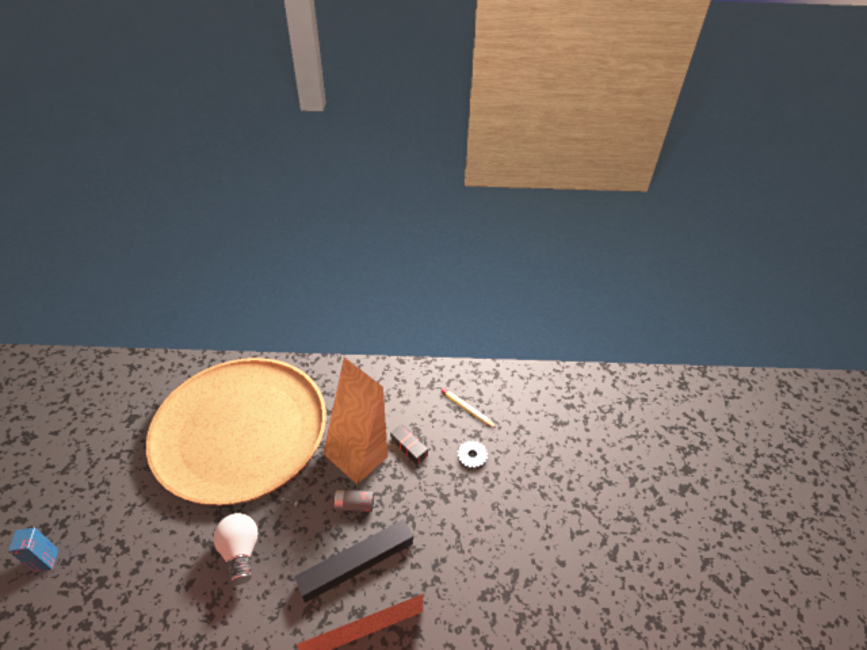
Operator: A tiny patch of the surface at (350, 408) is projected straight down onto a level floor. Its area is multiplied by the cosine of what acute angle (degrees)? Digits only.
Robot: 70
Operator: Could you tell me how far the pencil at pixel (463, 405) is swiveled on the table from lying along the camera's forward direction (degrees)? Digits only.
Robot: 50
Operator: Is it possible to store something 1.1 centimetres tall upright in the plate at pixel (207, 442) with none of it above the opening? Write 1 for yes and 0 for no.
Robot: 1
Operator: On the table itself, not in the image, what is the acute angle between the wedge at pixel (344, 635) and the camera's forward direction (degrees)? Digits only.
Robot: 67
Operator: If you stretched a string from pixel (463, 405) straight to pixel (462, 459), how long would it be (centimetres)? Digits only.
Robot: 9.7
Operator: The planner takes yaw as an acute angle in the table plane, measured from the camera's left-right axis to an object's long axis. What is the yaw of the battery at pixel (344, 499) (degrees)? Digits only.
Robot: 2
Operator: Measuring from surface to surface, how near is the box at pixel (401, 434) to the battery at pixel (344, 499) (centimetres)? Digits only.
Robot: 7.6
